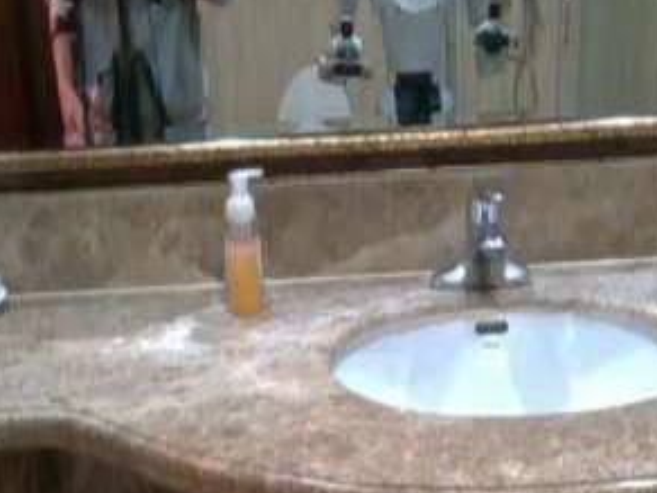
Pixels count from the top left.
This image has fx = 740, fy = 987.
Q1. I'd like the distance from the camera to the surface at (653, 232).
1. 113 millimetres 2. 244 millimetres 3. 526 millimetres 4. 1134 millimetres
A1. 4

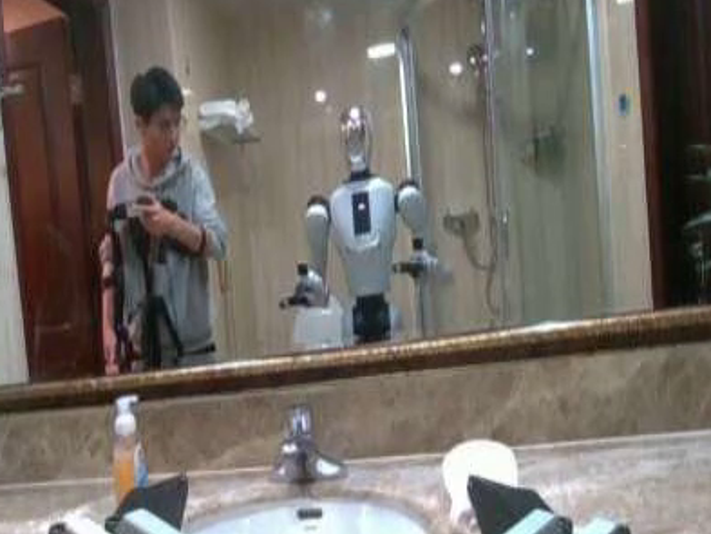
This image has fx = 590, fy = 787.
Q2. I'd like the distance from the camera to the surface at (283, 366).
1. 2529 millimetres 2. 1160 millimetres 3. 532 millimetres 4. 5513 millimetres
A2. 2

